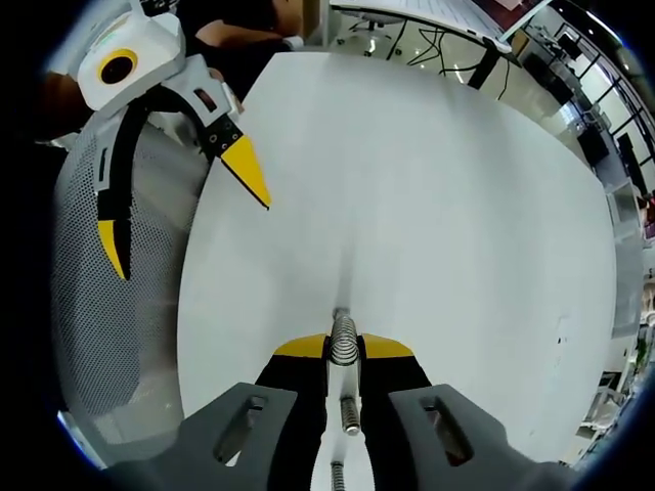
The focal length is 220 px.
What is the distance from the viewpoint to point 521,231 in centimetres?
23.0

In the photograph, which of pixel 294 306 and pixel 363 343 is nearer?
pixel 363 343

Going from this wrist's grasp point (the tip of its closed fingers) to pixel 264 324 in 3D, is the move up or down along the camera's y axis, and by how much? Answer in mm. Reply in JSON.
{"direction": "down", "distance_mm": 22}

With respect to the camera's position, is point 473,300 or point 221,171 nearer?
point 473,300

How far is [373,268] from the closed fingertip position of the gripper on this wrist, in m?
0.099

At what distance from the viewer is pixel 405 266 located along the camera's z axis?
21.4 centimetres

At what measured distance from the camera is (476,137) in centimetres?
26.3

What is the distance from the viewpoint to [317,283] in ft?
0.679

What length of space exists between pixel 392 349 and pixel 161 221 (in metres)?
0.261

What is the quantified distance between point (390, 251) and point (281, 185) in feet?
0.447

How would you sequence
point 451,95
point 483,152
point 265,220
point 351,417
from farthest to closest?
point 451,95
point 483,152
point 265,220
point 351,417

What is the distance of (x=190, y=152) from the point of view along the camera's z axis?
20.4cm

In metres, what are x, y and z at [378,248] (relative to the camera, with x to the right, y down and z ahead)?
(0.043, 0.008, 0.217)

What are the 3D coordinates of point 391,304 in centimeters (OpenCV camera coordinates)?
(5.5, 6.4, 20.4)

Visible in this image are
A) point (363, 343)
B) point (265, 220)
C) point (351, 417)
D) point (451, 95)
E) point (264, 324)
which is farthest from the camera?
point (451, 95)

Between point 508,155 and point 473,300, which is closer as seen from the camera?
point 473,300

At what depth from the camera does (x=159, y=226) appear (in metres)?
0.188

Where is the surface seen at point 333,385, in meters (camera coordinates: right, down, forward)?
(-0.003, 0.146, 0.183)

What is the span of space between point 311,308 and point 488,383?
254mm

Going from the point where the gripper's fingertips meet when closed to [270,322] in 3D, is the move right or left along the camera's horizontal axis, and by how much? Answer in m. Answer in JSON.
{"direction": "left", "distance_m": 0.069}

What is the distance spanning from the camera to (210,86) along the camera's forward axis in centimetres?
10.1

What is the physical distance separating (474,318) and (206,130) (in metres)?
0.308

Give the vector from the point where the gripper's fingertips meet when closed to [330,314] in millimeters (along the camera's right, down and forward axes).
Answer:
(-10, 10, 75)

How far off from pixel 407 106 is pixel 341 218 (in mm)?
210

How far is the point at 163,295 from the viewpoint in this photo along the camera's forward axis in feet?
0.649

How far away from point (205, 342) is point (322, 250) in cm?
16.8

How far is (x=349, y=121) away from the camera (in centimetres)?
25.4
